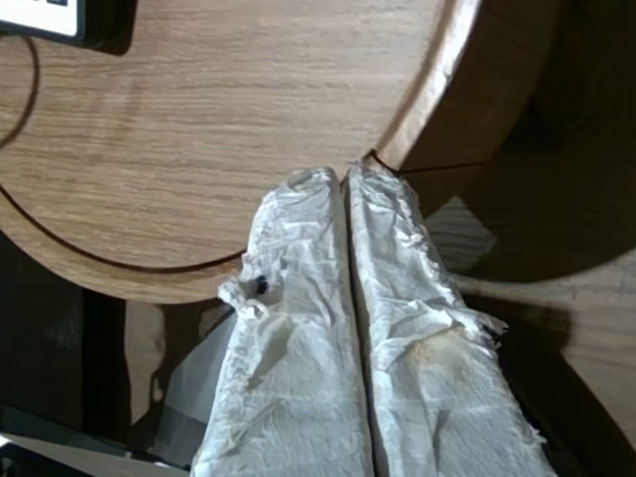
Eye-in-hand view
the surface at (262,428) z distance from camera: 79 millimetres.
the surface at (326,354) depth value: 88 millimetres.
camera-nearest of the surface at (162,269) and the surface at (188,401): The surface at (162,269).
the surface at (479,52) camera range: 328 millimetres.
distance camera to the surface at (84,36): 391 millimetres.
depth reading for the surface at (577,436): 940 millimetres.
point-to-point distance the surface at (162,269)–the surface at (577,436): 689 millimetres.
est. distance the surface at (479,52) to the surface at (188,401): 631 millimetres.
